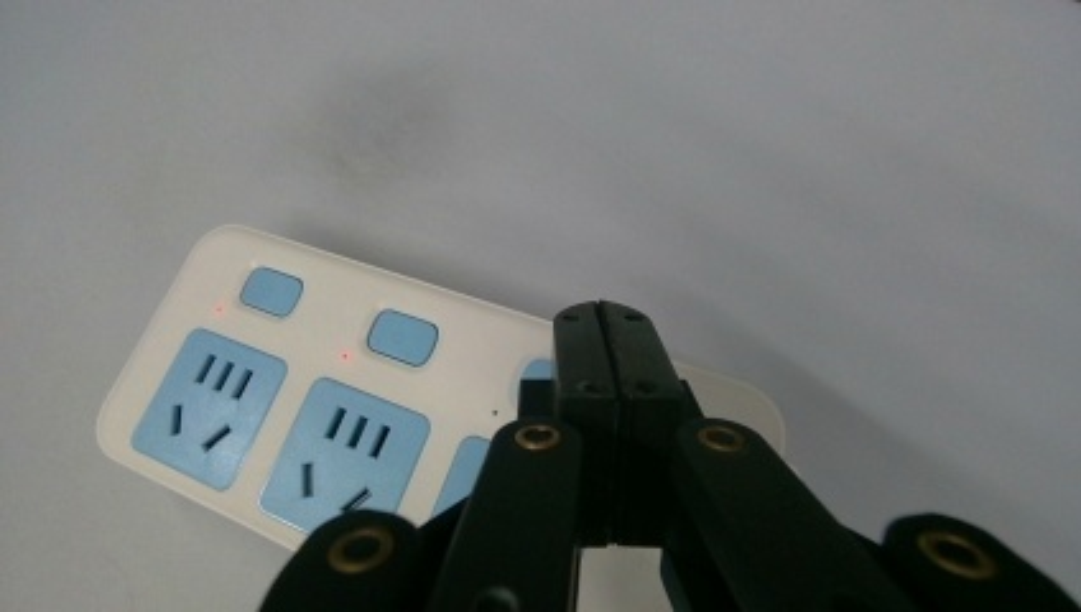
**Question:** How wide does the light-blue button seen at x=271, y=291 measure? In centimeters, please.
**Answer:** 1.2 cm wide.

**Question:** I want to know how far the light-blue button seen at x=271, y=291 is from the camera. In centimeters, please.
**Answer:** Estimated at 15.0 cm.

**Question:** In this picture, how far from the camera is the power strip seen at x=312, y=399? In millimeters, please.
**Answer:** 137 mm.

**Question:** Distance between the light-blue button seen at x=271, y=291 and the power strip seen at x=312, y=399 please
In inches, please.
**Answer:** Somewhere around 1.3 in.

